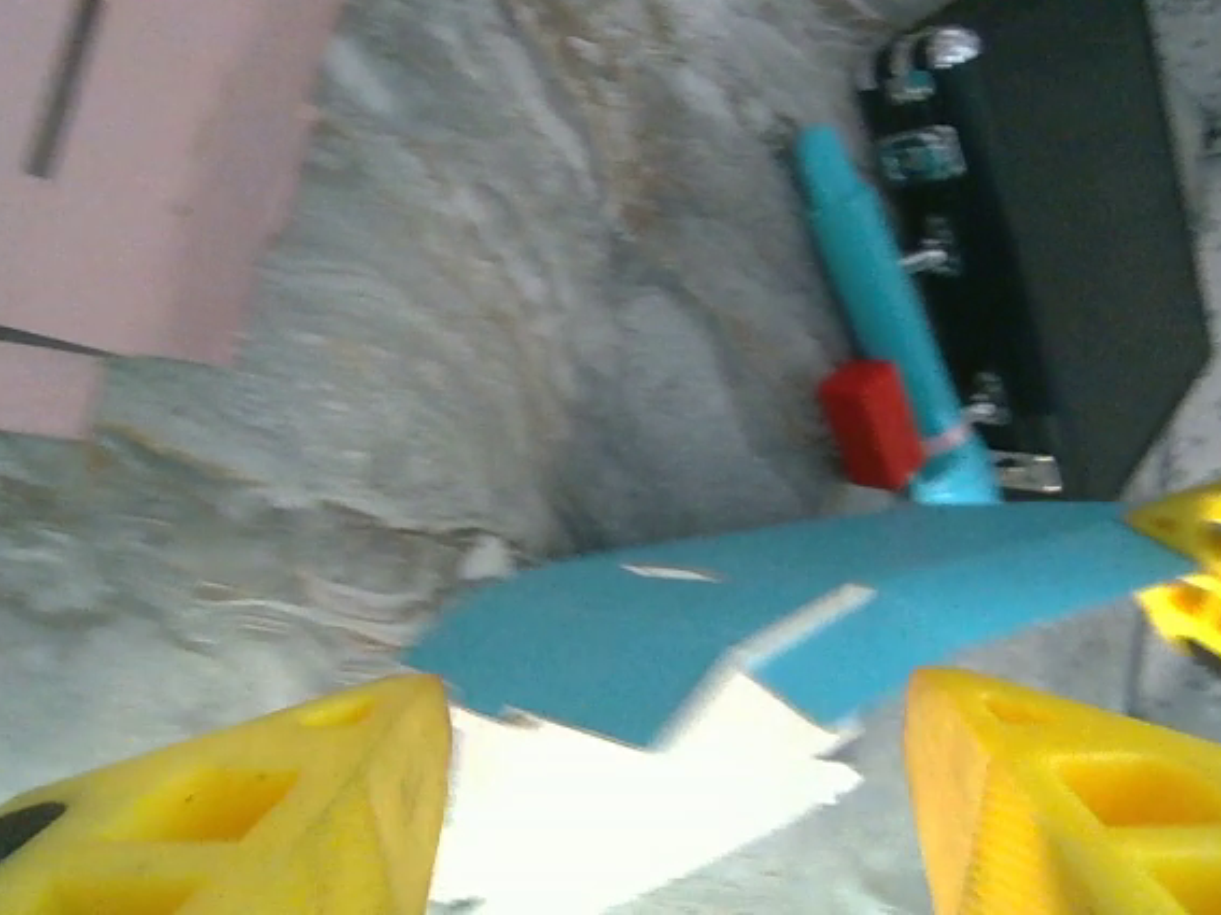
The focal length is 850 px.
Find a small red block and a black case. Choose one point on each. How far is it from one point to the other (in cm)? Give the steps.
Small red block: at (871, 423), depth ~ 41.0 cm
Black case: at (1060, 184), depth ~ 43.6 cm
Offset in the image plane ~ 16.2 cm
Depth offset = 43.6 - 41.0 = 2.6 cm
Straight-line distance = sqrt(offset in the image plane**2 + depth offset**2) = sqrt(16.2**2 + 2.6**2) = 16.4 cm
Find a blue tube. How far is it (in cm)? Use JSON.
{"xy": [866, 313], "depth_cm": 41.9}
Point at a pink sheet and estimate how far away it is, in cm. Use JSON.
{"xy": [123, 121], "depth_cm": 22.5}
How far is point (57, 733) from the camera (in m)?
0.24
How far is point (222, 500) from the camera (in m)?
0.26
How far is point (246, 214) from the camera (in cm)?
25.6
